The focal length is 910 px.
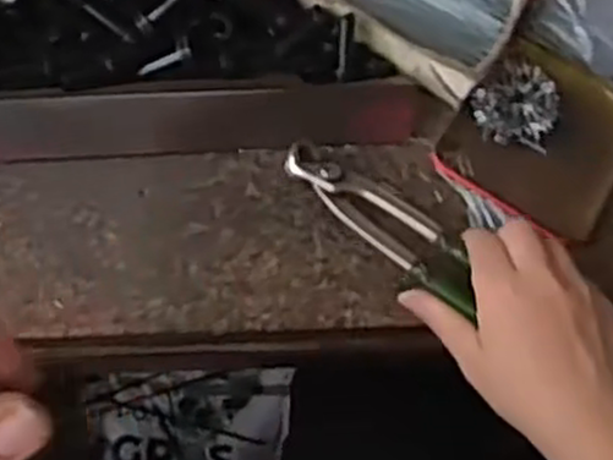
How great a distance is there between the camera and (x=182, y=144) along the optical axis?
52.9 cm

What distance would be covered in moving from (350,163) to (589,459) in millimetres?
208

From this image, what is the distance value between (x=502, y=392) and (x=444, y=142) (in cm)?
16.6

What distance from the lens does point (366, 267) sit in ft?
1.729

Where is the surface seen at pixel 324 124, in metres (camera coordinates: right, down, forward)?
(0.010, -0.064, 0.548)

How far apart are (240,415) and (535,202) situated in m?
0.801

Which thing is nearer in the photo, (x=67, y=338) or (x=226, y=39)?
(x=67, y=338)

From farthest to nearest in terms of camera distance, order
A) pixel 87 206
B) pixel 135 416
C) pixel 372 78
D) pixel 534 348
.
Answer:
pixel 135 416
pixel 372 78
pixel 87 206
pixel 534 348

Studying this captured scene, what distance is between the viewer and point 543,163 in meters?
0.570

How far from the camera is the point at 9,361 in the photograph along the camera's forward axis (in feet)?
0.816

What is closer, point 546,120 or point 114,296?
point 114,296

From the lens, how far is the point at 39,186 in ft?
1.676

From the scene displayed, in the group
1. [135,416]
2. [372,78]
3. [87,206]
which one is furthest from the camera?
[135,416]

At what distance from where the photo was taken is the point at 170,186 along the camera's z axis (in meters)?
0.525

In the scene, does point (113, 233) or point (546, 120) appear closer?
point (113, 233)

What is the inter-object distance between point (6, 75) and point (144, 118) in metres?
0.086

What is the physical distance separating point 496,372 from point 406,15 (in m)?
0.236

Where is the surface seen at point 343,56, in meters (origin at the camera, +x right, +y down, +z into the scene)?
(0.022, -0.105, 0.548)

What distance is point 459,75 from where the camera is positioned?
562 millimetres

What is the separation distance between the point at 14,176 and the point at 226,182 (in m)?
0.123

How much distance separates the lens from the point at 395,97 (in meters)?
0.559

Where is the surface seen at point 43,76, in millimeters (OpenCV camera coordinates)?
(-155, -90, 519)

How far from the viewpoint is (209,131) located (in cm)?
53.3
